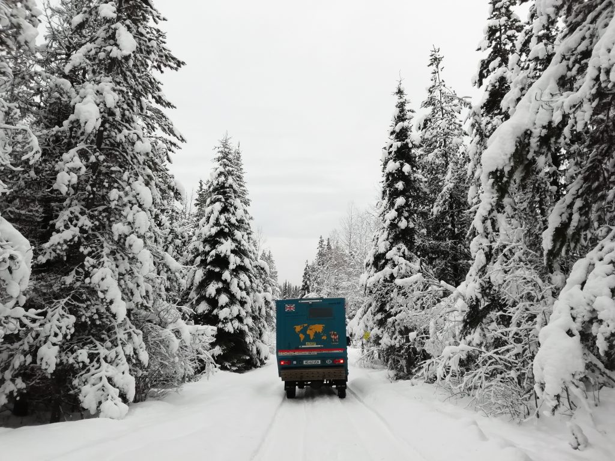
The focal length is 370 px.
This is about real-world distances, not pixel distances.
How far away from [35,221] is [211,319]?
11.1m

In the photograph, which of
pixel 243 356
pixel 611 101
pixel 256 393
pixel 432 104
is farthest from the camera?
pixel 243 356

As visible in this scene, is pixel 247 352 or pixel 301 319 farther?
pixel 247 352

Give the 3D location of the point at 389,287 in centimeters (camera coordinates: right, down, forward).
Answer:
(295, 204, 1346)

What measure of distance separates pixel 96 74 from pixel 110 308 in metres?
5.95

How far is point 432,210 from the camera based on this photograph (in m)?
13.8

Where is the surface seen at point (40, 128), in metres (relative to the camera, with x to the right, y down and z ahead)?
(-6.92, -2.64, 9.69)

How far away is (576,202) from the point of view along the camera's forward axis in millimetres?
4824

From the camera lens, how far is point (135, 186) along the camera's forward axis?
8.79m

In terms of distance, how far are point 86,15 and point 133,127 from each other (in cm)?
273

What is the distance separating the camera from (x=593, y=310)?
13.6ft

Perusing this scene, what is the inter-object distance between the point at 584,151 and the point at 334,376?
958 cm

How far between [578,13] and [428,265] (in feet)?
34.4

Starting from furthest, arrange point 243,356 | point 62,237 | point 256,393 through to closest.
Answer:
point 243,356 → point 256,393 → point 62,237

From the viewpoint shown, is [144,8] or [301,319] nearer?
[144,8]

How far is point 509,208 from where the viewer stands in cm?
706

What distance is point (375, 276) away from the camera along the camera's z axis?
1466cm

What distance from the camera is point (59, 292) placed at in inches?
338

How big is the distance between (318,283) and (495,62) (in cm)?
4533

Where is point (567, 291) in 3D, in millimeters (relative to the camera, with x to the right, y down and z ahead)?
(3077, 722, 4430)

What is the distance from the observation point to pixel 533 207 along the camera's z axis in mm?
6926

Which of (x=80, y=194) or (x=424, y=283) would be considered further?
(x=424, y=283)

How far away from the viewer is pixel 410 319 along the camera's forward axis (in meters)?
11.8
